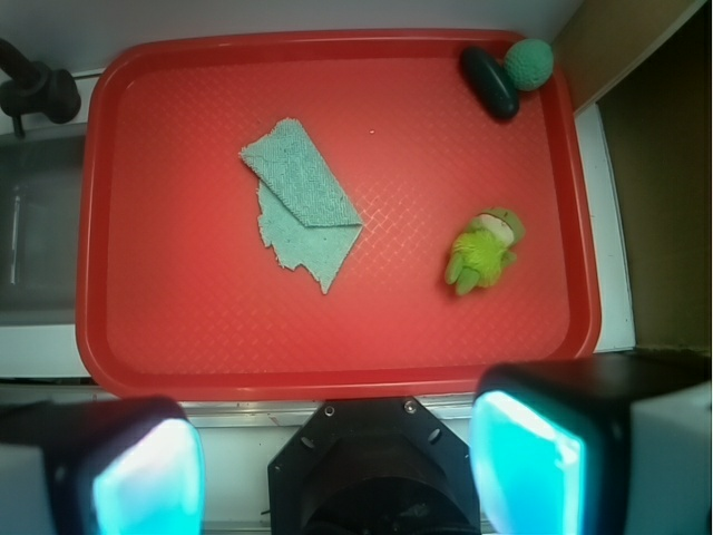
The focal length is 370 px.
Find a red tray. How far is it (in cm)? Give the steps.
Pixel: (334, 334)
Edge pixels: (81, 223), (586, 207)
Span in pixels = sqrt((586 - 81)**2 + (223 - 207)**2) = 505 px
Actual span ~ 42.1 cm
Depth = focal length * actual span / span in pixels = 370 * 42.1 / 505 = 30.8 cm
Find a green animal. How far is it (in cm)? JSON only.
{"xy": [482, 250], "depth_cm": 28.0}
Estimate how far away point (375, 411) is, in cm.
27.0
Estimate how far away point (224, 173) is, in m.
0.313
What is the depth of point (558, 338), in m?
0.299
